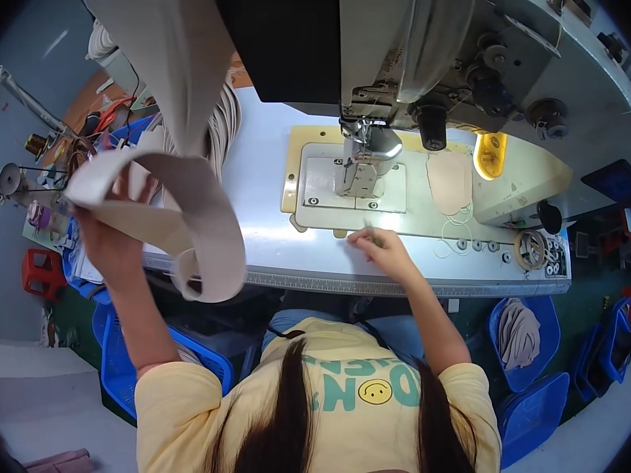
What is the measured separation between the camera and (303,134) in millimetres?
488

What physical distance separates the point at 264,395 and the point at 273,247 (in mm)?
288

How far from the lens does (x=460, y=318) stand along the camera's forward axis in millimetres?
1011

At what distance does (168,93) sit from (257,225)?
0.589 m

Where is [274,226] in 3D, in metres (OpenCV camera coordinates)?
(-0.078, -0.019, 0.463)

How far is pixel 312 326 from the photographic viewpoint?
48.6cm

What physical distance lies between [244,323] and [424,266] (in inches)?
40.04

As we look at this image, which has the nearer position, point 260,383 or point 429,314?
point 260,383

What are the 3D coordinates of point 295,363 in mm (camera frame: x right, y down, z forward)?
(-22, 145, 250)

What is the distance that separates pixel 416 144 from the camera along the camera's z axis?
456 millimetres

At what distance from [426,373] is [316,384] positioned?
5.80 inches

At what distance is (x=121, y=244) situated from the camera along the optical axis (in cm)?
18.6

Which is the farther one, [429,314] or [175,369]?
[429,314]

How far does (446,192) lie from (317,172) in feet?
0.866

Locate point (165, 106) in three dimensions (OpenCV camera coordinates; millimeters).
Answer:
(-496, -436, 604)

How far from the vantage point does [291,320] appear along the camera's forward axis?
0.537 m

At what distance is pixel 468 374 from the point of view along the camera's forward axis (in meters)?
0.263

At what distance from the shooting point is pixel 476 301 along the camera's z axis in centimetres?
98.3

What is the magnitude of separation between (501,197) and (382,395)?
1.174 ft

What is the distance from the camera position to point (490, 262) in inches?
16.05
